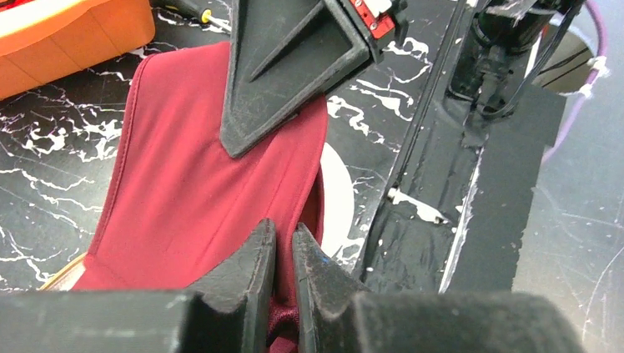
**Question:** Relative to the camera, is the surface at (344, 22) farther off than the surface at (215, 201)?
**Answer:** nope

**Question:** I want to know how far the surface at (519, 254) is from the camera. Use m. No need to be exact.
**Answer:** 0.33 meters

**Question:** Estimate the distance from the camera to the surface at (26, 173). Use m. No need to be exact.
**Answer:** 0.33 meters

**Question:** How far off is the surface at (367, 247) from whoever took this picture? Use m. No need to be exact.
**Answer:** 0.32 meters

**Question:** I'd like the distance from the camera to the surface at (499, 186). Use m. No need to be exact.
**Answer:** 0.35 meters

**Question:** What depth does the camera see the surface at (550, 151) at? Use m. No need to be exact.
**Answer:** 0.37 meters

